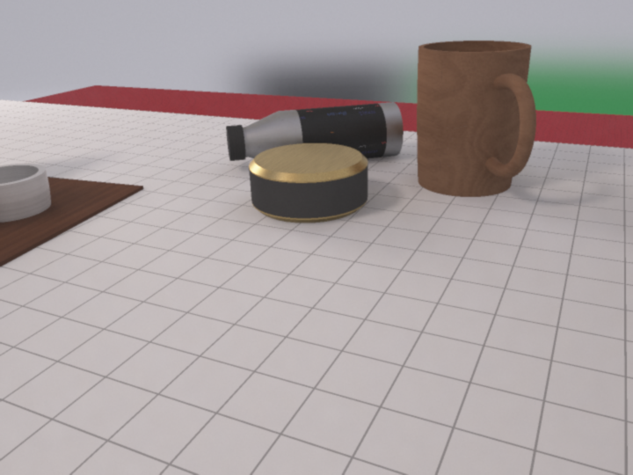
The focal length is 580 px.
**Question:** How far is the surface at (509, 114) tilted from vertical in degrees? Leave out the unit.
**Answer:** 2

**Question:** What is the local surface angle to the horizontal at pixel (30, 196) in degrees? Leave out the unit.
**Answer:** 87

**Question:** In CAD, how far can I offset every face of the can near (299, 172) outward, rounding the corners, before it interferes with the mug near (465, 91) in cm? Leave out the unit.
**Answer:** 4.7

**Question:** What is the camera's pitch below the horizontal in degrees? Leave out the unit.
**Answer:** 24

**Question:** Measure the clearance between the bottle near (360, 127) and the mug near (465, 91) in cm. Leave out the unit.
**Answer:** 3.4

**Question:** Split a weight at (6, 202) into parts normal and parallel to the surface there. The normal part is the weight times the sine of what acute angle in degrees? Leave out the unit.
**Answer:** 3

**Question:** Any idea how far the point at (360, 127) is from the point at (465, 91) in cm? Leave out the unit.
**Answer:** 11.9

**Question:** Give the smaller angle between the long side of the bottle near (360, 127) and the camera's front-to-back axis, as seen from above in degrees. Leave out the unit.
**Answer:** 78

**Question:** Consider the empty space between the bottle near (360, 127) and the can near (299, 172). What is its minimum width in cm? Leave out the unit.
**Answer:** 3.4

